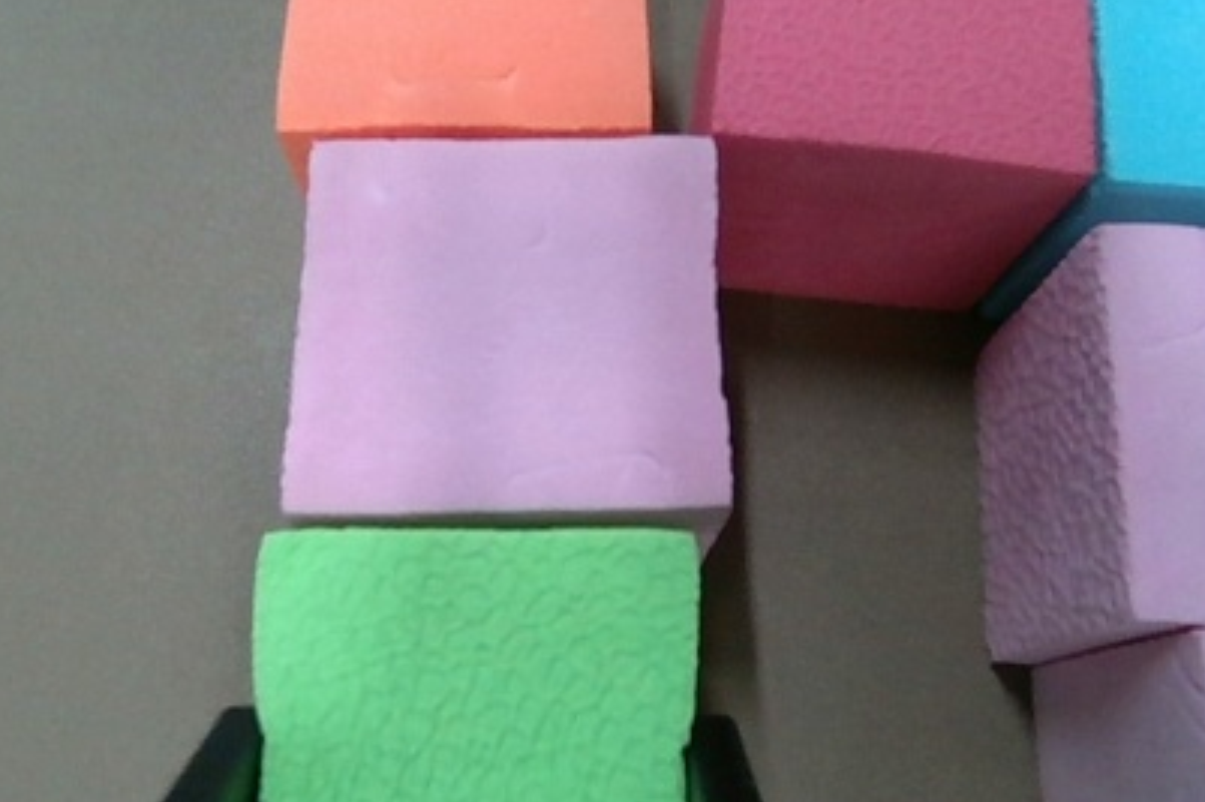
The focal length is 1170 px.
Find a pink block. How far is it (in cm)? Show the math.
Pixel: (503, 322)
Endpoints: (299, 317), (719, 342)
Size in pixels = sqrt((719 - 299)^2 + (342 - 317)^2) = 421 px
Actual size: about 6.1 cm
Distance from the camera = focal length * actual size / size in pixels = 1170 * 6.1 / 421 = 17.0 cm
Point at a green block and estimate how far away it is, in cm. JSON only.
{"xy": [467, 788], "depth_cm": 14.5}
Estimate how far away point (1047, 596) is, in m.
0.188
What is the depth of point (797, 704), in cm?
20.8
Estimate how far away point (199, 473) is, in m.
0.223
